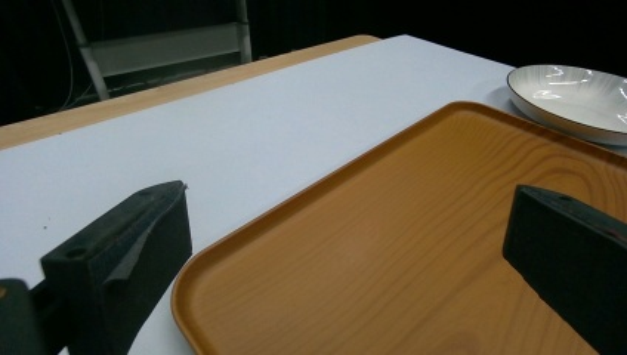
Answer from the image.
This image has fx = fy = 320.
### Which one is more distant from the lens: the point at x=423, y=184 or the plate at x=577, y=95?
The plate at x=577, y=95

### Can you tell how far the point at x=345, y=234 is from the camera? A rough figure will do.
~23 cm

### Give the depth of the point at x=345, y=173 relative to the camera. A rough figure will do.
~28 cm

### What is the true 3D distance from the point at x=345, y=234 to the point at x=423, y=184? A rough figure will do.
~9 cm

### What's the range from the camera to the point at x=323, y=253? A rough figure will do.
~22 cm

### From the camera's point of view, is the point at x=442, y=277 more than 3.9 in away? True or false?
True

